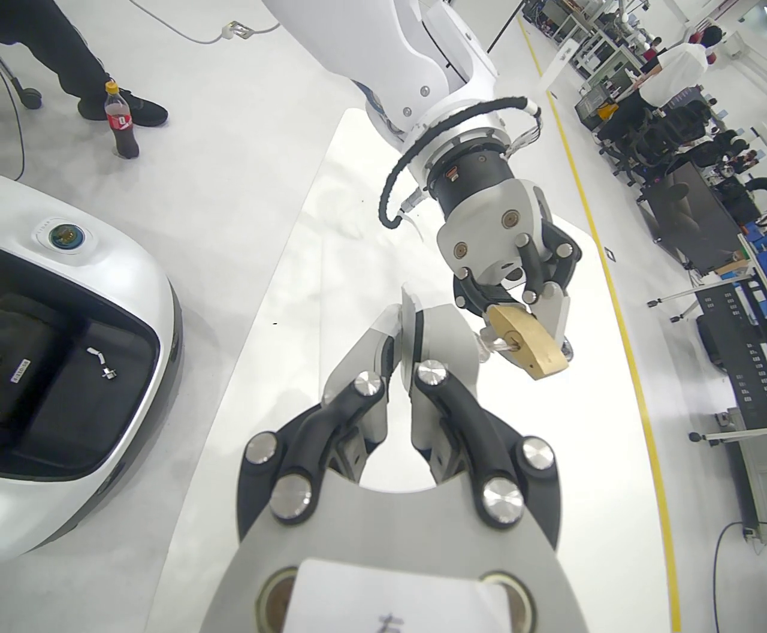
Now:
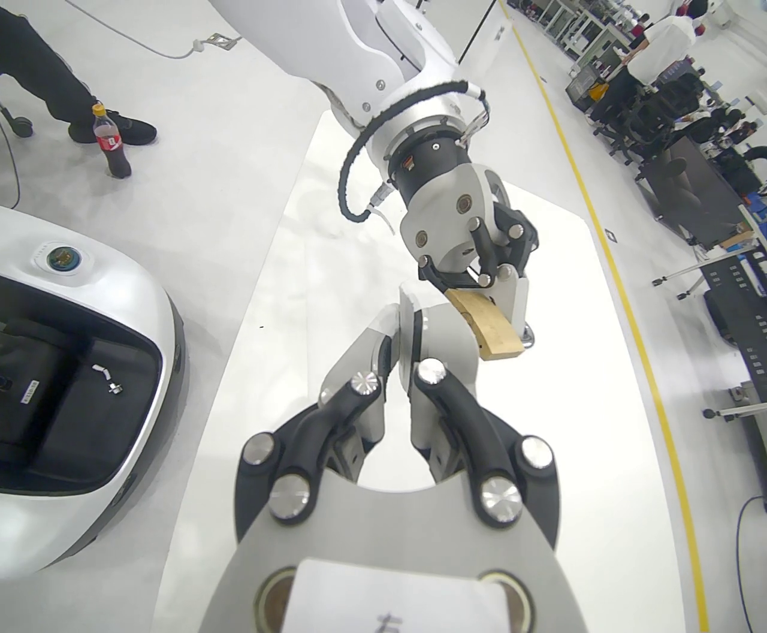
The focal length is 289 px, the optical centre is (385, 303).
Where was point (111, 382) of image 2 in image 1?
[105, 367]
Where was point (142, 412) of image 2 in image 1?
[135, 400]
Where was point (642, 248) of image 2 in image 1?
[639, 269]
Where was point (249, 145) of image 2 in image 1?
[260, 136]
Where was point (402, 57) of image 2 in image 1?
[448, 65]
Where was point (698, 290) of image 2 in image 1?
[691, 314]
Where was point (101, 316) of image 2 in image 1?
[101, 298]
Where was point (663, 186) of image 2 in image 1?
[664, 209]
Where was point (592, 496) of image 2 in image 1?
[590, 513]
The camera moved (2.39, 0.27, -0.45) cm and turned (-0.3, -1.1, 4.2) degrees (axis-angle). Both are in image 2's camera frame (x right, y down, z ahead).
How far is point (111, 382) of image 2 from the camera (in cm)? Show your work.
Match in image 1: (105, 367)
Lens distortion: too large to triangulate
Estimated depth ~ 51.2 cm
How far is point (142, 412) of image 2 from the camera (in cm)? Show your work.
Match in image 1: (135, 400)
Lens distortion: too large to triangulate
Estimated depth ~ 50.6 cm
